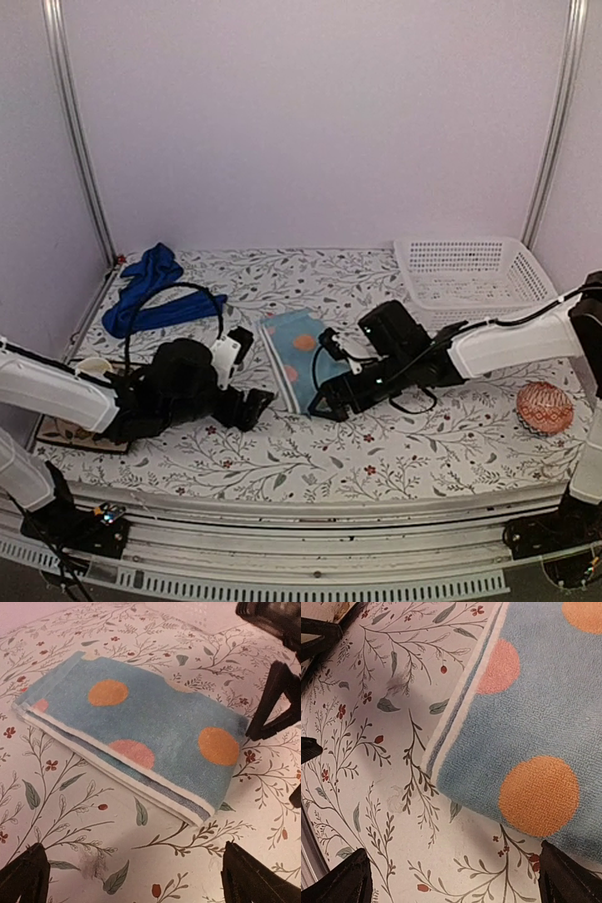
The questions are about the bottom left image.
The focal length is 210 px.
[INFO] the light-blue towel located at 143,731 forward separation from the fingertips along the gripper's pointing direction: 13 cm.
